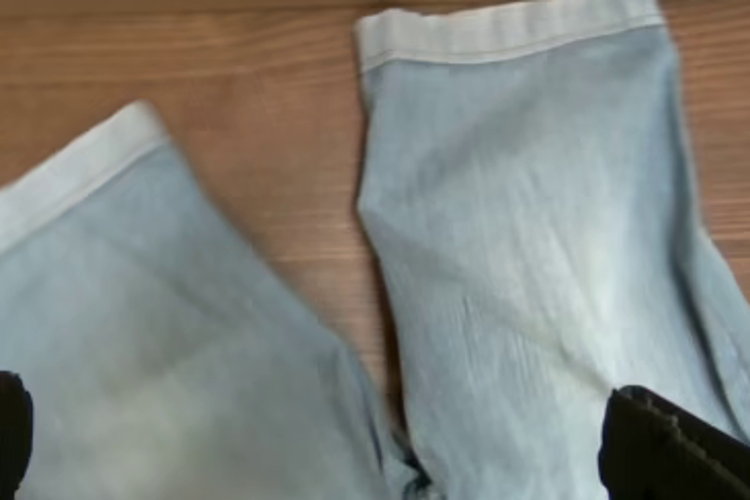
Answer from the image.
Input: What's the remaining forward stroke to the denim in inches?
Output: ~10.1 inches
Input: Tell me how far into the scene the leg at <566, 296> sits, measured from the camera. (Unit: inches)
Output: ~15.5 inches
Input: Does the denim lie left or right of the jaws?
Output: left
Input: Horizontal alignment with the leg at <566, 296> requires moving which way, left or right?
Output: right
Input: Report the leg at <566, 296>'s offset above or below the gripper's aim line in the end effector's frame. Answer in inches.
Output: 6.5 inches down
